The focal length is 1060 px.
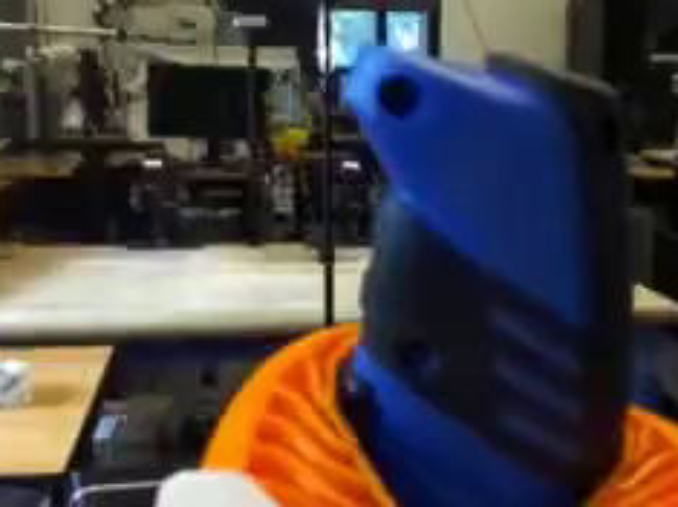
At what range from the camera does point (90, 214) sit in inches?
142.18

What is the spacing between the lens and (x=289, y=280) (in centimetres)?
252.1

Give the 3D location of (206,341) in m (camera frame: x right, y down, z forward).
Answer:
(-0.261, 0.179, 2.155)

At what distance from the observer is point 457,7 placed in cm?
634.3

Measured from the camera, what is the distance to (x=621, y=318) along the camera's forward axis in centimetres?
14.5

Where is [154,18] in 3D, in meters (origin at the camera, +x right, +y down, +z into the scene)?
(-0.905, -1.172, 5.519)

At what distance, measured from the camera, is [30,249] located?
2843 mm

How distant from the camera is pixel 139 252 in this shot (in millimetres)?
2825

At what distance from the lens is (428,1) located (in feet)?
20.67

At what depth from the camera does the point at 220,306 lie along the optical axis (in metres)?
2.25

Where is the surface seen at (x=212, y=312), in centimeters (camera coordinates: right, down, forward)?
(-25.4, 12.3, 219.7)

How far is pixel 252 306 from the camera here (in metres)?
2.25
